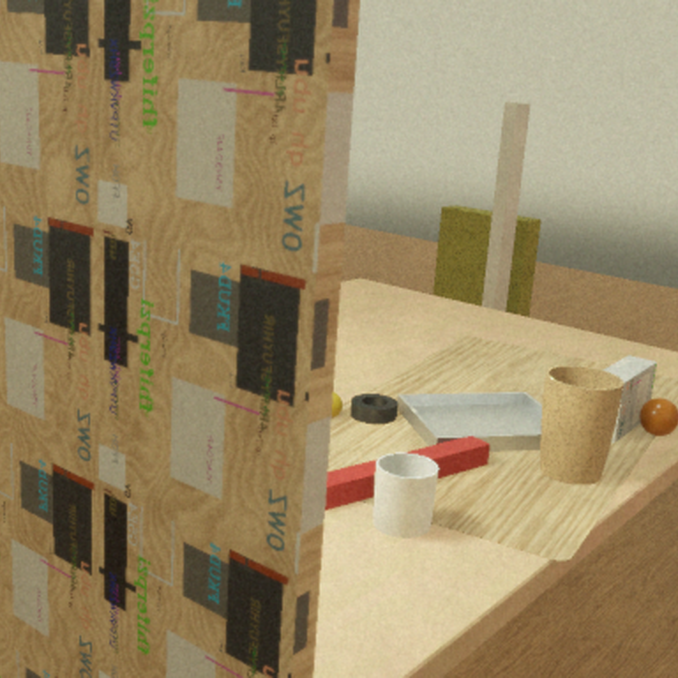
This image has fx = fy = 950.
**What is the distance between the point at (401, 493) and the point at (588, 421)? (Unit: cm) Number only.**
24

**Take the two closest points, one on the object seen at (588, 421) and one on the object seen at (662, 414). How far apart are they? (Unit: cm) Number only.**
13

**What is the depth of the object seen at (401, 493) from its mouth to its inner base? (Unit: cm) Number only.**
5

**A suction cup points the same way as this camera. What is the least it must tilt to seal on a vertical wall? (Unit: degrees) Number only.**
16

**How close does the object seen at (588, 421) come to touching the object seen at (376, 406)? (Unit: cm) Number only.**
19

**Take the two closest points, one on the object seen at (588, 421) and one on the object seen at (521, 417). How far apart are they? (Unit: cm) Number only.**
3

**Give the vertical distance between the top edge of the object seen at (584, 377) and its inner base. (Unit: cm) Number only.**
11

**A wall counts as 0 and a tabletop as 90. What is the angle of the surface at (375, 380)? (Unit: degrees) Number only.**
89

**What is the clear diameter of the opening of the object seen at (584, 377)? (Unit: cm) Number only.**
8

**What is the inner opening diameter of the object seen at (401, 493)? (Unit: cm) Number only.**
5

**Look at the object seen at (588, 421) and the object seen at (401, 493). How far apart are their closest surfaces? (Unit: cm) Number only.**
18

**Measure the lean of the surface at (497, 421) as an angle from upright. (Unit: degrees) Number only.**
90

